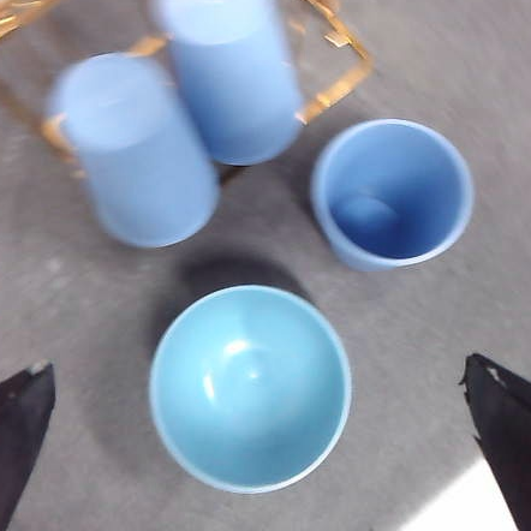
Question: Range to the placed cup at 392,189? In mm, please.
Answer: Depth: 375 mm.

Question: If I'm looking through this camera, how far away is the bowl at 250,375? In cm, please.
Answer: Roughly 37.9 cm.

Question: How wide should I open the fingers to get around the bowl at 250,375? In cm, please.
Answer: Probably around 12.1 cm.

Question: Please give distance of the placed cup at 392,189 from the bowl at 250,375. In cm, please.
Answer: That's roughly 16.2 cm.

